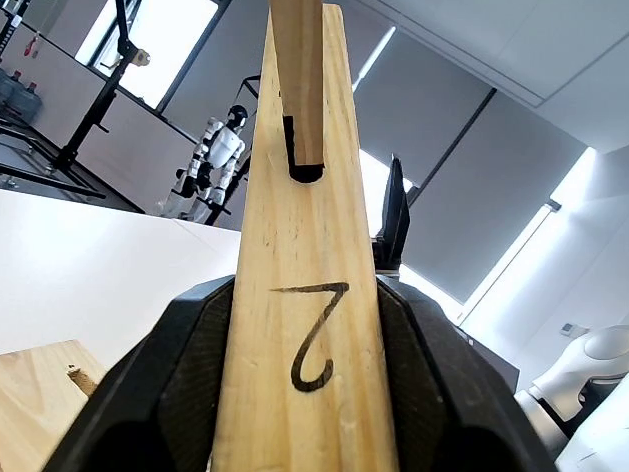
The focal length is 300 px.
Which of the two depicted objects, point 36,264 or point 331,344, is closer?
point 331,344

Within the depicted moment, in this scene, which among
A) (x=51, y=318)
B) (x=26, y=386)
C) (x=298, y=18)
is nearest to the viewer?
(x=298, y=18)

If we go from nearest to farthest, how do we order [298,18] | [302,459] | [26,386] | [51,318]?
[302,459] < [298,18] < [26,386] < [51,318]

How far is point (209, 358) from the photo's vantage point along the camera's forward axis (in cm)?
6.7

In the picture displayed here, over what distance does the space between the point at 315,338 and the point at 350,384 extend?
1.3 centimetres

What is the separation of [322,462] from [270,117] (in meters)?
0.108

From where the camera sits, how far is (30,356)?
0.222 metres

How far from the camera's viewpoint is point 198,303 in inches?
2.71

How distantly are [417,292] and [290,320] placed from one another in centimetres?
3.3

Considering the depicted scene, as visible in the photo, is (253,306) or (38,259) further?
(38,259)

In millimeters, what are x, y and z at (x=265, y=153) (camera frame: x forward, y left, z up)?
(106, 17, 28)

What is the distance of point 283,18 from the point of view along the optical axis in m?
0.083

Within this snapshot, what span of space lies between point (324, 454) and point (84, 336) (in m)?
0.349

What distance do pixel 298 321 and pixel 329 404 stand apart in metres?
0.020

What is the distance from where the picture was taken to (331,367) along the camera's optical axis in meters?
0.069

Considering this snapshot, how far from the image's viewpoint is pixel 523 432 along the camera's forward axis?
0.045 metres

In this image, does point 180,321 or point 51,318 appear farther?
point 51,318

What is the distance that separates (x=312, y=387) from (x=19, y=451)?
0.213 m

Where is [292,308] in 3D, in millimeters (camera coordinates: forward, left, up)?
(77, 6, -19)

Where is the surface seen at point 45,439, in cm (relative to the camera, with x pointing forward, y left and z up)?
(17.8, 16.9, -12.7)

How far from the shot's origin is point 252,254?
0.281ft

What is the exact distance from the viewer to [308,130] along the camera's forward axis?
92mm

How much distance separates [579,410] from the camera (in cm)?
29.6
